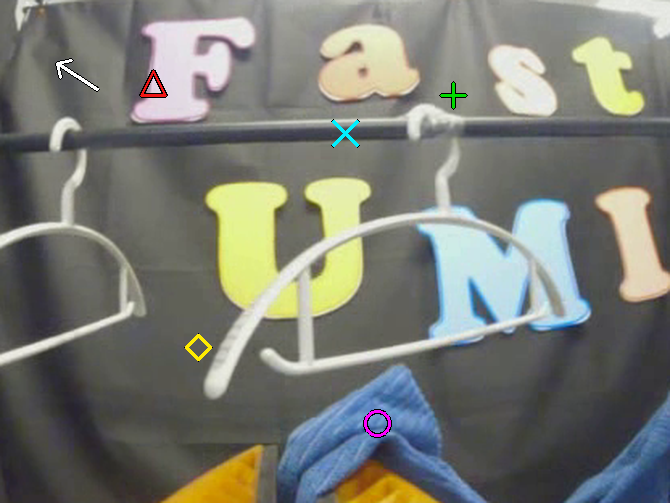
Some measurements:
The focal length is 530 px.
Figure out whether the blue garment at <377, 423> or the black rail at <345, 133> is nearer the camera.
the blue garment
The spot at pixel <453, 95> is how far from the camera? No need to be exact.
~1168 millimeters
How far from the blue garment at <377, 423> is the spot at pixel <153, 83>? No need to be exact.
~1153 millimeters
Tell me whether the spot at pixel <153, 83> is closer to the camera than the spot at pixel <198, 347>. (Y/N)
N
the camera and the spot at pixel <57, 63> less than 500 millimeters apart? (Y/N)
N
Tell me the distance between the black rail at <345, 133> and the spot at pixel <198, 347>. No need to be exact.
~670 millimeters
